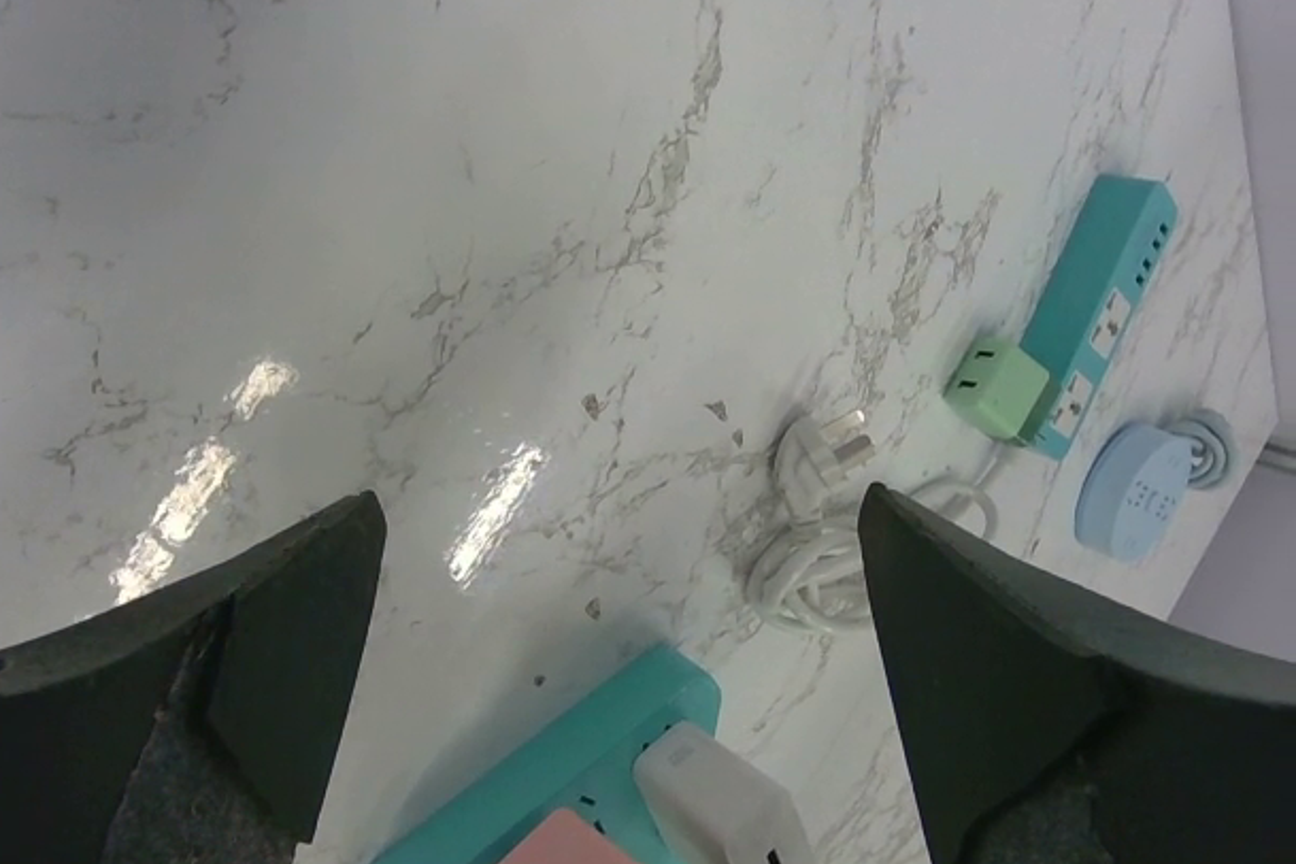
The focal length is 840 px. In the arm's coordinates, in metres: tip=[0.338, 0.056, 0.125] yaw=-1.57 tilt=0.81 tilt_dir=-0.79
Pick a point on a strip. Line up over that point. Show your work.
Strip: pixel (552, 775)
Spot straight below the gripper: (375, 362)
Gap right in the picture ≈ 0.044 m
Gap up in the picture ≈ -0.164 m
Picture right, in the arm's axes = (cos(yaw), sin(yaw)) = (cos(-1.57), sin(-1.57)) = (0.001, -1.000)
Picture up, in the arm's axes = (-sin(yaw), cos(yaw)) = (1.000, 0.001)
Move = gap right × picture right + gap up × picture up = 0.044 × (0.001, -1.000) + (-0.164) × (1.000, 0.001) = (-0.164, -0.044) m
Target = tip + move = (0.338, 0.056) + (-0.164, -0.044) = (0.174, 0.012) m
Distance to move = √((-0.164)² + (-0.044)²) = 0.170 m
Already lined up (within 0.02 m)? 0.170 ≥ 0.02, so no
